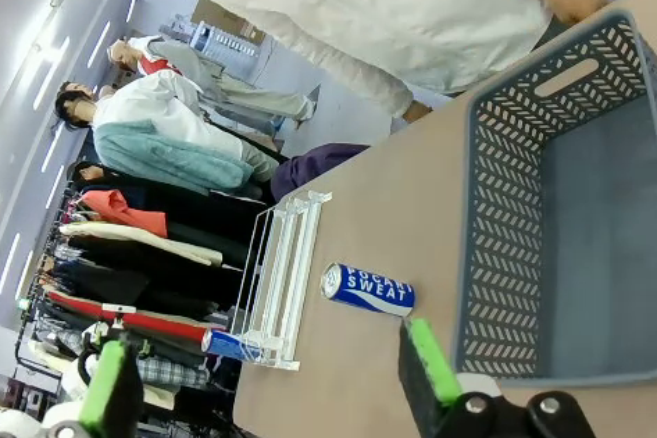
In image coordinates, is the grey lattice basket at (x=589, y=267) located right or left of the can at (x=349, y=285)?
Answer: Right.
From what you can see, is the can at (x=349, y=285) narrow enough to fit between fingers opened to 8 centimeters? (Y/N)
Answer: Y.
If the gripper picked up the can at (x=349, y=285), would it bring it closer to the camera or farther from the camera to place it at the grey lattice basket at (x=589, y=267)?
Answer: Closer.
